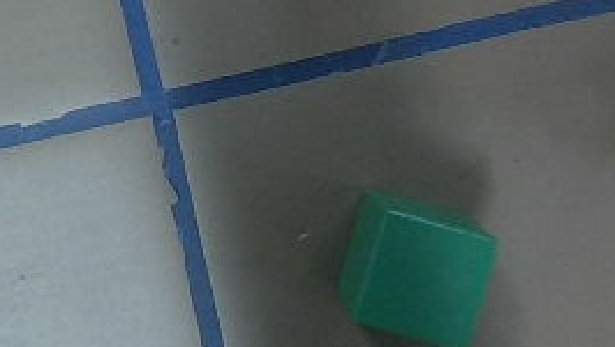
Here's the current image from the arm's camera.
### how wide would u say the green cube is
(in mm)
The real-world width of the green cube is close to 60mm.

